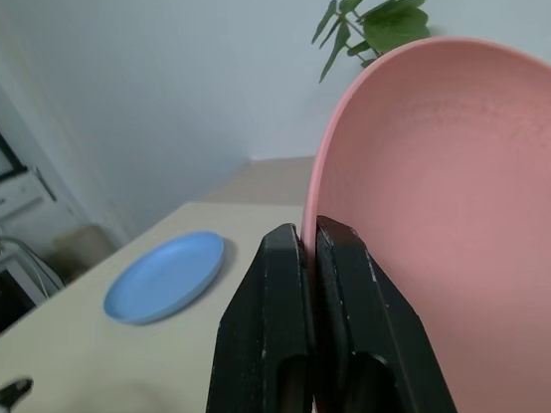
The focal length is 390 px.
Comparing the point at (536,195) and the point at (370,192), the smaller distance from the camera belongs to the point at (370,192).
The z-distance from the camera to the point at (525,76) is 156 mm.
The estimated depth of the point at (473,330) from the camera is 121 mm.
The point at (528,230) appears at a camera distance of 154 mm.
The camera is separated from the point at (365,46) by 562 mm.
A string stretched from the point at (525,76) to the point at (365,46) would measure 443 mm.
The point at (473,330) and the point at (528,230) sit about 57 mm from each other.
